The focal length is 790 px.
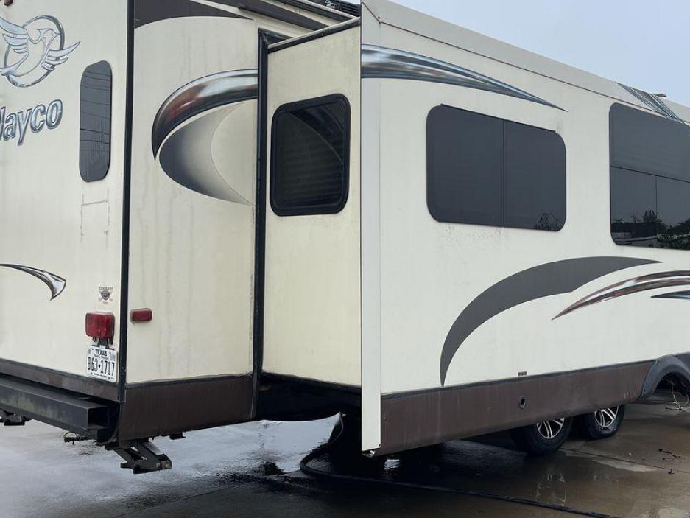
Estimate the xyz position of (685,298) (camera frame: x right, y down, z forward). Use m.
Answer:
(3.10, 0.36, 7.00)

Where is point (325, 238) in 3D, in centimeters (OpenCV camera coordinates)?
(-12, -12, 471)

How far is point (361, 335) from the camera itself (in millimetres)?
4347

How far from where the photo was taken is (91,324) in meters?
4.54

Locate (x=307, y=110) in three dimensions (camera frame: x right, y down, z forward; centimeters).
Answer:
(-23, -90, 486)

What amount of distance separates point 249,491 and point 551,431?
267 centimetres

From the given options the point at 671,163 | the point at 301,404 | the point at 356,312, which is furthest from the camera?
the point at 671,163

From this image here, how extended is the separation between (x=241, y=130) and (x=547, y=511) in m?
3.36

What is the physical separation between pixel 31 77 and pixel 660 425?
23.0 ft

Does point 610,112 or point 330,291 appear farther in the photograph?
point 610,112

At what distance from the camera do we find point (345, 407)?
5.26 meters

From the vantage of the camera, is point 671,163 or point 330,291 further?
point 671,163

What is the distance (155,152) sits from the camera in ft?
15.0

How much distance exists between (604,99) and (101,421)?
14.4ft

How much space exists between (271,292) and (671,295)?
3.81 meters

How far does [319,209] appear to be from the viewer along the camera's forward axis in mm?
4749

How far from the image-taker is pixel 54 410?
4.73 metres

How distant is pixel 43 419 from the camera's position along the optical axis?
16.2 ft

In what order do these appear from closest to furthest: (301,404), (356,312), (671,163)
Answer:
(356,312) < (301,404) < (671,163)

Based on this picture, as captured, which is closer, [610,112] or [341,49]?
[341,49]

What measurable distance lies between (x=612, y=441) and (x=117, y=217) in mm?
5379

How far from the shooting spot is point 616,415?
7548mm

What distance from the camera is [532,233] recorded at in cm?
544
